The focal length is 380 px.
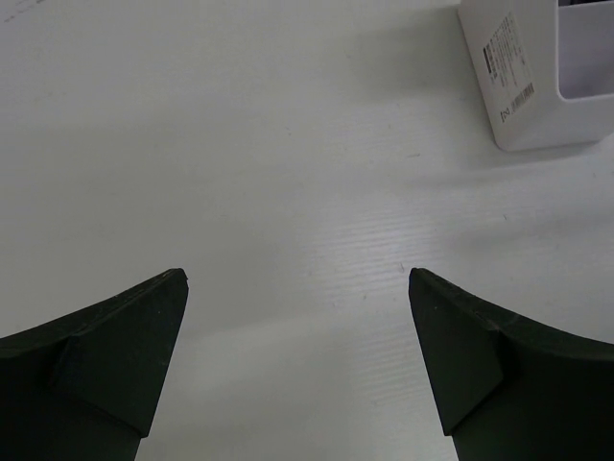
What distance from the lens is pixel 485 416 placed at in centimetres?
8.6

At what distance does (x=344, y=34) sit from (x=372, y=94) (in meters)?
0.061

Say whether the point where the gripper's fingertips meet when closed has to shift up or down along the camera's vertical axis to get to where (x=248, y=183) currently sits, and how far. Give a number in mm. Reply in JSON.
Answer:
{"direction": "up", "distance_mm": 55}

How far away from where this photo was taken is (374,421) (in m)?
0.241

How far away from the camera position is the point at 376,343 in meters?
0.253

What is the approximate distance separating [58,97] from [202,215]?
0.503 ft

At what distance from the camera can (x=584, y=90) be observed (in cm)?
28.8

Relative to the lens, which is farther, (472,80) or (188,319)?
(472,80)

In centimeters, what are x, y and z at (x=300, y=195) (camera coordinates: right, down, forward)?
(-0.7, -3.0, 27.6)

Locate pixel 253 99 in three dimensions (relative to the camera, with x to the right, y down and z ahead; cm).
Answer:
(-4.4, -10.7, 29.4)

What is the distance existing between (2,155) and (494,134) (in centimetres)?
37.4

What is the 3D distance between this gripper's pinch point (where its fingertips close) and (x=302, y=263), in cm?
11.5

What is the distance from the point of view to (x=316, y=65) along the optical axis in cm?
30.2

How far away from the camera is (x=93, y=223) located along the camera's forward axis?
0.267 metres

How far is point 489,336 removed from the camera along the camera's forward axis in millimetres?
83

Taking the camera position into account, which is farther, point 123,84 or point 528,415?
point 123,84

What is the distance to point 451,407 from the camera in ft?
0.353

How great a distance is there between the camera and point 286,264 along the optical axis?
26.4 cm

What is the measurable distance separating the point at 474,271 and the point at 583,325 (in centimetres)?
8.3

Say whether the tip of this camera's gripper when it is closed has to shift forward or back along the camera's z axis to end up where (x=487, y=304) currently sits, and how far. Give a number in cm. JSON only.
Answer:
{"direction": "back", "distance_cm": 4.8}

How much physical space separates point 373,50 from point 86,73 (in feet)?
0.760

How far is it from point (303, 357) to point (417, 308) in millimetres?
129

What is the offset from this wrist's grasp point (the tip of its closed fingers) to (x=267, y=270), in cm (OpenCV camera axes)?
(-2.4, 0.8, 11.3)

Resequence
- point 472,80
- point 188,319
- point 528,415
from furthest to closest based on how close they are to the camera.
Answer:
1. point 472,80
2. point 188,319
3. point 528,415

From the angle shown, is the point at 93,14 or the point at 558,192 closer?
the point at 558,192

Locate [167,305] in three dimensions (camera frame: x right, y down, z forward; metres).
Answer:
(-0.050, 0.025, 0.132)

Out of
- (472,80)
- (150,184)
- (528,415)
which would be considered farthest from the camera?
(472,80)
